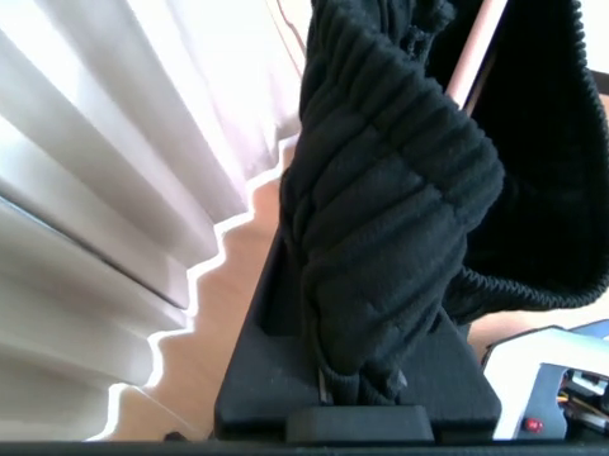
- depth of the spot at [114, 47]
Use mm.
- about 755 mm
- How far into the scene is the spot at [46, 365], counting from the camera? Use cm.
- about 93.2 cm
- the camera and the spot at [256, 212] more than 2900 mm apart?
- no
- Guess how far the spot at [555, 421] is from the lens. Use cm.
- about 88.5 cm
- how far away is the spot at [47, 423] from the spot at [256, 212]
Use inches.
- about 34.0 in
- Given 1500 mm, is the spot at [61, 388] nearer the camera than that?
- yes
